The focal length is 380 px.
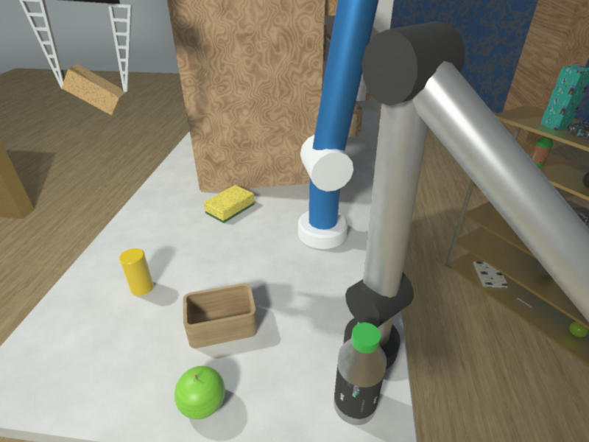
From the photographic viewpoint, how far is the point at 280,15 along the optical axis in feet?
2.374

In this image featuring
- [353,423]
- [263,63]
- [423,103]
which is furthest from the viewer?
[263,63]

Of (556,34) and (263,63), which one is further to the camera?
(556,34)

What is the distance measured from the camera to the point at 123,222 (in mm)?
818

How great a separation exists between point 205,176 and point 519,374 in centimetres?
146.4

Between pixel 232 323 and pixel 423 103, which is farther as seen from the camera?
pixel 232 323

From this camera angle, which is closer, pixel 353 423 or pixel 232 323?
pixel 353 423

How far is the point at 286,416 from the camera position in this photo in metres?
0.482

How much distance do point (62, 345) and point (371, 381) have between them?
453 millimetres

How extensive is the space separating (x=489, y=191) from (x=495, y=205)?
1.6 cm

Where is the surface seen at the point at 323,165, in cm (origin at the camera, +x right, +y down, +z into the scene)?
(4.8, -9.3, 64.1)

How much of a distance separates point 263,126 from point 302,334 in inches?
18.46

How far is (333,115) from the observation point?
23.99 inches

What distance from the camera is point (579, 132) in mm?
1380

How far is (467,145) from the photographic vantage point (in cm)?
31.6

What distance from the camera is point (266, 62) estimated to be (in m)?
0.768

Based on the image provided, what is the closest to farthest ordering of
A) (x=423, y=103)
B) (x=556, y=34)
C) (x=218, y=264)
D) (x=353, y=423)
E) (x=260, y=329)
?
(x=423, y=103) < (x=353, y=423) < (x=260, y=329) < (x=218, y=264) < (x=556, y=34)

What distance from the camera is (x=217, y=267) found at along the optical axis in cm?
70.5

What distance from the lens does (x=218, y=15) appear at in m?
0.709

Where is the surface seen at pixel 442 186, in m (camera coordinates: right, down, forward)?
(1.041, -0.241, 2.712)

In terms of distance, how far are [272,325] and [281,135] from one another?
444mm

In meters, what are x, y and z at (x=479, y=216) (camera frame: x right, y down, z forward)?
(0.881, -0.019, 1.829)

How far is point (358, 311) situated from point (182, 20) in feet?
1.972
